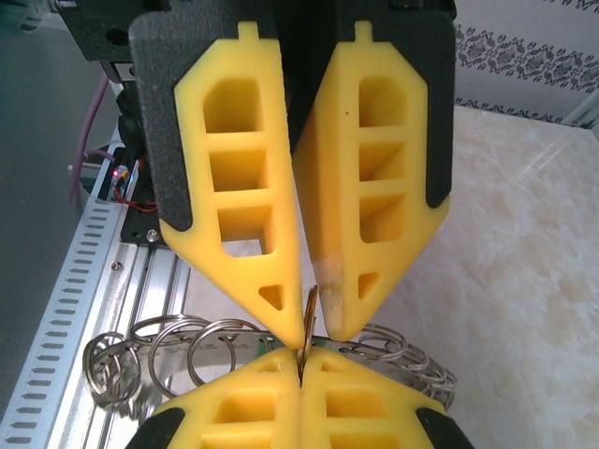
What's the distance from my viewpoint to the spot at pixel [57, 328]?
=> about 35.0cm
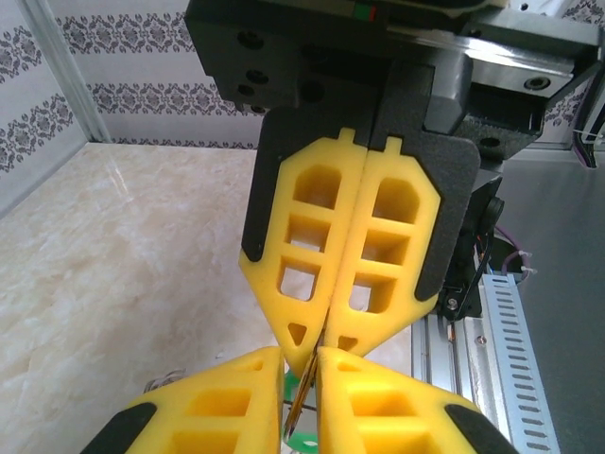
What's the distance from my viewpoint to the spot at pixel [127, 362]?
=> about 43.4cm
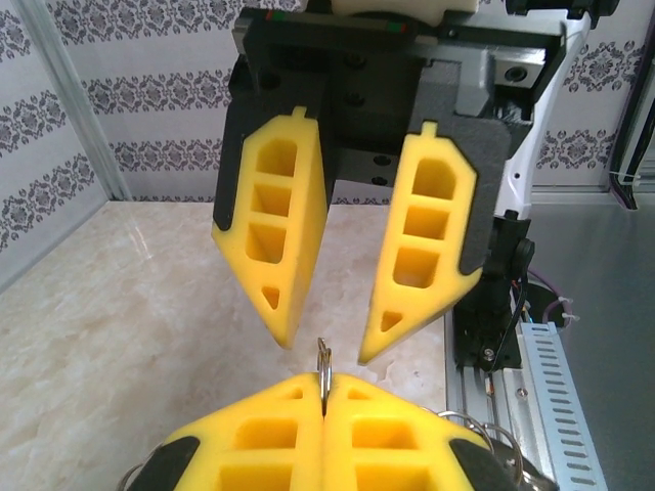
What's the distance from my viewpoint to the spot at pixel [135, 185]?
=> about 93.4cm
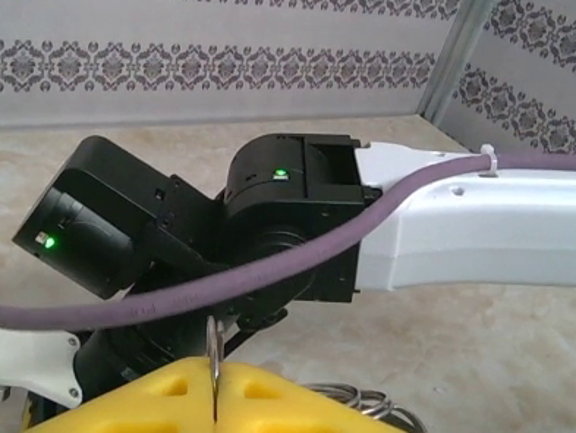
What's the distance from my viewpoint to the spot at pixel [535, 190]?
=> about 27.5cm
